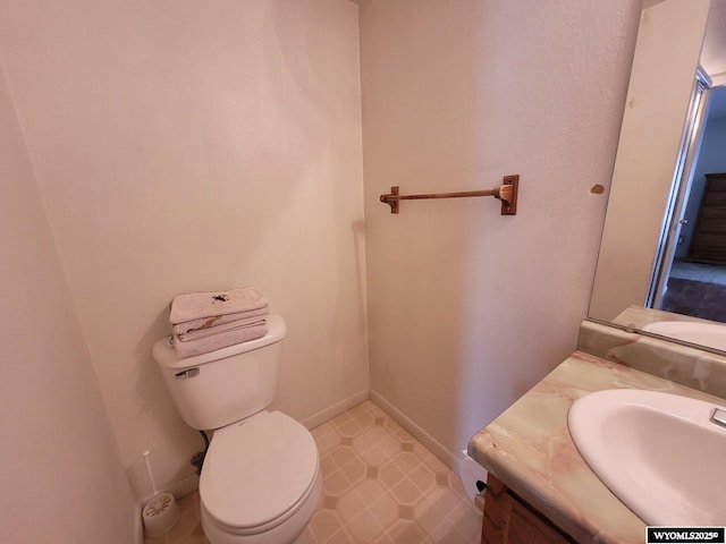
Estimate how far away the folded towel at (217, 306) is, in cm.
111.5
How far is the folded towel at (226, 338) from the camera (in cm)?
106.5
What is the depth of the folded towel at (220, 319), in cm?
105.1
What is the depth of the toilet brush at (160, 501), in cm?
120.8
